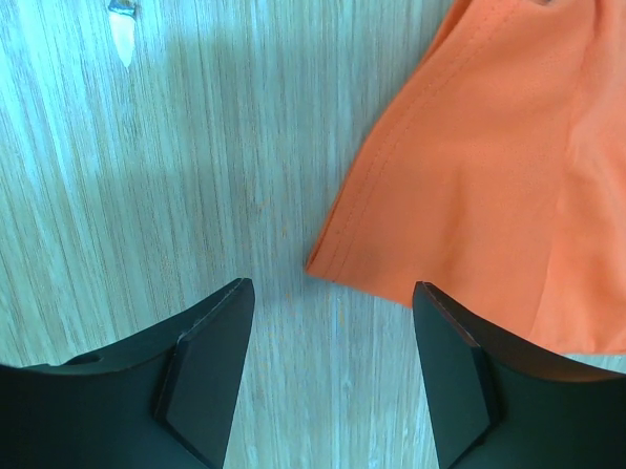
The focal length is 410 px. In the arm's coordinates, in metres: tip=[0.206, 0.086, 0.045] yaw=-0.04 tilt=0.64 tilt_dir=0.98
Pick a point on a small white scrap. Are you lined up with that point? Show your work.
Small white scrap: at (122, 9)
Spot straight below the gripper: (303, 260)
Gap right in the picture ~ -0.058 m
Gap up in the picture ~ 0.093 m
Picture right, in the arm's axes = (cos(yaw), sin(yaw)) = (cos(-0.04), sin(-0.04)) = (0.999, -0.040)
Picture up, in the arm's axes = (-sin(yaw), cos(yaw)) = (0.040, 0.999)
Move = gap right * picture right + gap up * picture up = -0.058 * (0.999, -0.040) + 0.093 * (0.040, 0.999) = (-0.054, 0.095) m
Target = tip + move = (0.206, 0.086) + (-0.054, 0.095) = (0.152, 0.181) m
Length of the move = sqrt((-0.054)**2 + 0.095**2) = 0.109 m
Lined up (within 0.02 m)? 0.109 >= 0.02, so no
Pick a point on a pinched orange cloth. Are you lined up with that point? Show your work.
Pinched orange cloth: at (509, 183)
Spot straight below the gripper: (303, 260)
Gap right in the picture ~ 0.102 m
Gap up in the picture ~ 0.028 m
Picture right, in the arm's axes = (cos(yaw), sin(yaw)) = (cos(-0.04), sin(-0.04)) = (0.999, -0.040)
Picture up, in the arm's axes = (-sin(yaw), cos(yaw)) = (0.040, 0.999)
Move = gap right * picture right + gap up * picture up = 0.102 * (0.999, -0.040) + 0.028 * (0.040, 0.999) = (0.103, 0.024) m
Target = tip + move = (0.206, 0.086) + (0.103, 0.024) = (0.309, 0.110) m
Length of the move = sqrt(0.103**2 + 0.024**2) = 0.106 m
Lined up (within 0.02 m)? 0.106 >= 0.02, so no
